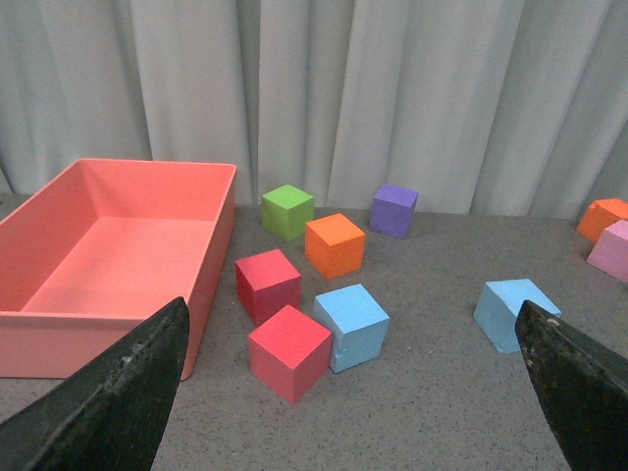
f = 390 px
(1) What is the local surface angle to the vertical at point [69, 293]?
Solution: 89 deg
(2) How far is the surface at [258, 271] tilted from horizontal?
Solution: 1 deg
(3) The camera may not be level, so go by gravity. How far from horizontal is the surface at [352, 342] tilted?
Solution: 89 deg
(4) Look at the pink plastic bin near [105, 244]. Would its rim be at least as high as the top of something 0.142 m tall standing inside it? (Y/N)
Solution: N
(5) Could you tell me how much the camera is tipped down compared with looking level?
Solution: 33 deg
